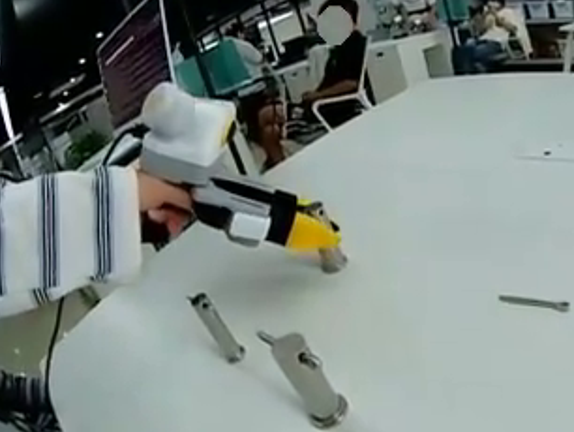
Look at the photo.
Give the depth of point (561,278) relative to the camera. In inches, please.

9.5

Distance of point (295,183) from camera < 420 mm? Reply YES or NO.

NO

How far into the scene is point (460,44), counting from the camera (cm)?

343.6

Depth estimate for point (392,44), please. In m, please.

3.089

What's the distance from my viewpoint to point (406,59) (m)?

3.156

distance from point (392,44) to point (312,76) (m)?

0.813

